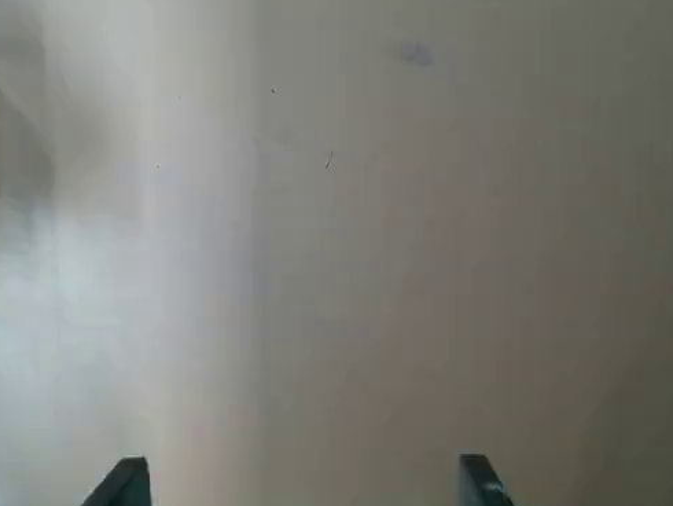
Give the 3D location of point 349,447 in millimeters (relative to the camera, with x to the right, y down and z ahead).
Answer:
(17, 249, 669)

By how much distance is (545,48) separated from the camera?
1.940 feet

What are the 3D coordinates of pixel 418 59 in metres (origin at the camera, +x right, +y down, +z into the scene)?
(0.090, -0.212, 0.592)

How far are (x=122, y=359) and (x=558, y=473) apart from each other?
57.4 cm

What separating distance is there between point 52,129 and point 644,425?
2.633 feet

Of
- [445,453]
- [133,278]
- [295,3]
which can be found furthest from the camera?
[445,453]

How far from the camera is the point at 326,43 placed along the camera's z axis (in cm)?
58.8

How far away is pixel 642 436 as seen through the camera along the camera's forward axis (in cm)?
67.1

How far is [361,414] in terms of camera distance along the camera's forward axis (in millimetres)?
661

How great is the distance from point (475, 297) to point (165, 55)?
448mm

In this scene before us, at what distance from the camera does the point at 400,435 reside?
66.7 centimetres

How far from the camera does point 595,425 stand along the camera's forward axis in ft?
2.19

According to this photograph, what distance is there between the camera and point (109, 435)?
0.66 m

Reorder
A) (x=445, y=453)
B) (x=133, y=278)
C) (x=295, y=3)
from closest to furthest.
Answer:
(x=295, y=3) → (x=133, y=278) → (x=445, y=453)

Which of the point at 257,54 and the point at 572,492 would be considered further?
the point at 572,492

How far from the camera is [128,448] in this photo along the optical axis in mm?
665

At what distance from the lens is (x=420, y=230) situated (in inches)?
24.55

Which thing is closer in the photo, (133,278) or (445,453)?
(133,278)

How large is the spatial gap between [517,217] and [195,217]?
37.4 centimetres

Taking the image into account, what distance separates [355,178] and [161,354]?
316 mm

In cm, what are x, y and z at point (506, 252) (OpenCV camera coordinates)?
(20.1, 0.0, 62.9)

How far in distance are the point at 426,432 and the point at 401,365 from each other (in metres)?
0.10

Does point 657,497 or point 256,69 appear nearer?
point 256,69
